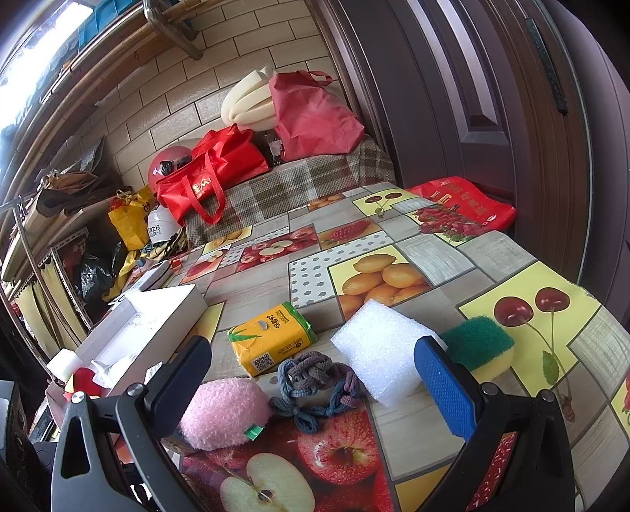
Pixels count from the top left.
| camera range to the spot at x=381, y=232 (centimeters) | 36.8 |
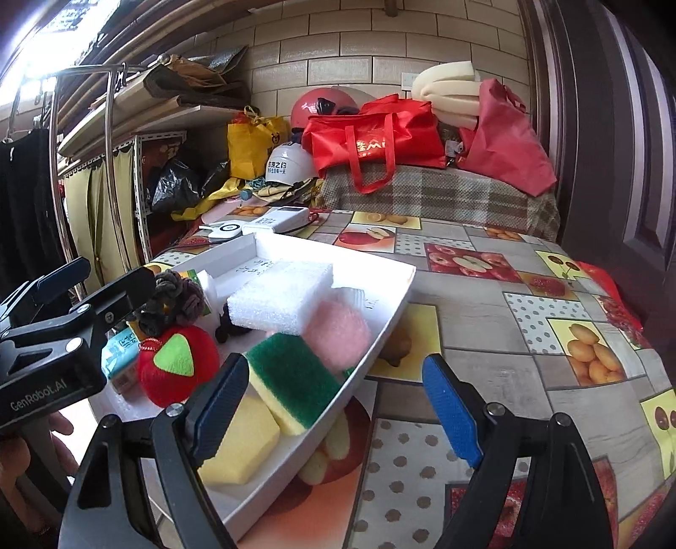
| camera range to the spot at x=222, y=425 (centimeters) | 8.0 |
